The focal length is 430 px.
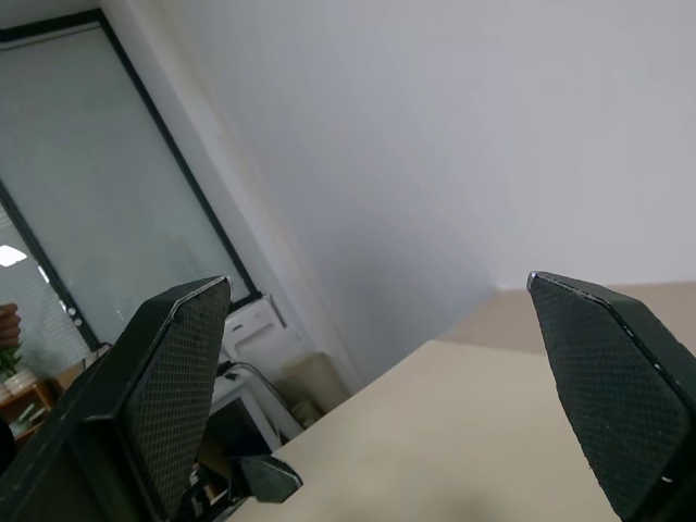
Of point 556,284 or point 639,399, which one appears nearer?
point 639,399

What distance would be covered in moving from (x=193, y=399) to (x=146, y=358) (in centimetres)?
1.7

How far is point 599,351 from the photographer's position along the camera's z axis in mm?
75

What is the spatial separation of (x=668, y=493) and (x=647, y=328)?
2.4cm

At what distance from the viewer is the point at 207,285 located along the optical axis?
0.088 meters

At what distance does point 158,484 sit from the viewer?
64 millimetres

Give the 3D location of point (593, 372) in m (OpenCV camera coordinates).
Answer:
(0.045, 0.020, 0.077)

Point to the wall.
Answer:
(457, 131)

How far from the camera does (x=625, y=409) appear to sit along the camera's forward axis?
6.8 centimetres

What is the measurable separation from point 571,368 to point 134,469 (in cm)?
8.0

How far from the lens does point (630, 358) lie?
0.067 metres

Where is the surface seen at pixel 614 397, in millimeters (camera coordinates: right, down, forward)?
(46, 23, 71)

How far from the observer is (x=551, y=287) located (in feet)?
0.305

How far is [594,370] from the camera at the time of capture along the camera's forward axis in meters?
0.077

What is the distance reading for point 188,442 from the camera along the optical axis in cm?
7.3
